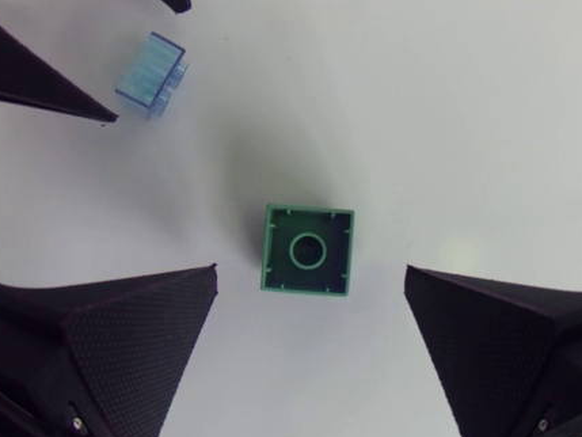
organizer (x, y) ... not in view
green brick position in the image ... 308,250
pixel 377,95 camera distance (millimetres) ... 136
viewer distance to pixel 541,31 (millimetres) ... 133
